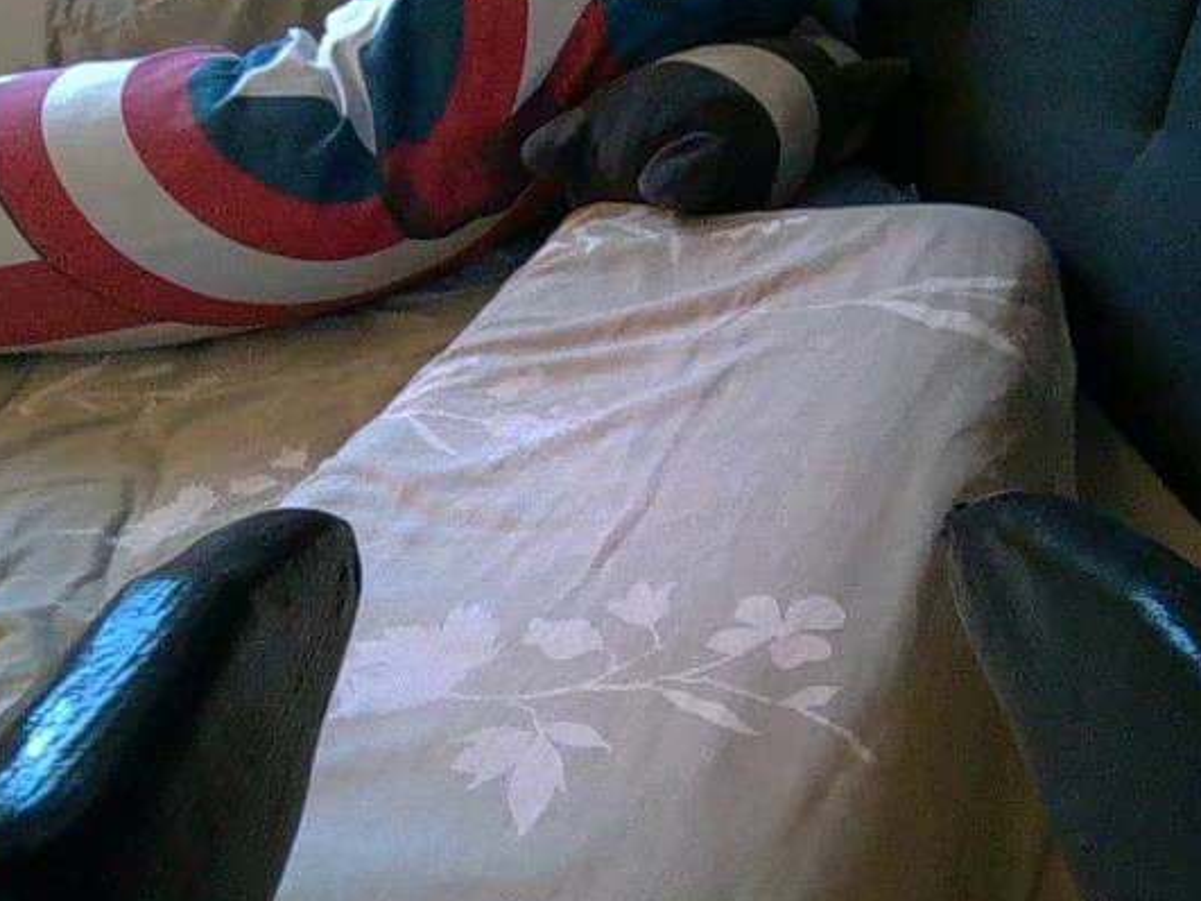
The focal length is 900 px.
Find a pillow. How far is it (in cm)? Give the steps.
Location: (177, 193)
Edge pixels: (334, 9), (408, 282)
Size in pixels = sqrt((408 - 334)^2 + (282 - 9)^2) = 283 px
Physical size ≈ 20.8 cm
Distance from the camera = focal length * physical size / size in pixels = 900 * 20.8 / 283 = 66.1 cm
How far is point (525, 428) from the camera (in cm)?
45.6
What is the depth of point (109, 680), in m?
0.062
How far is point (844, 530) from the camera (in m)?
0.343
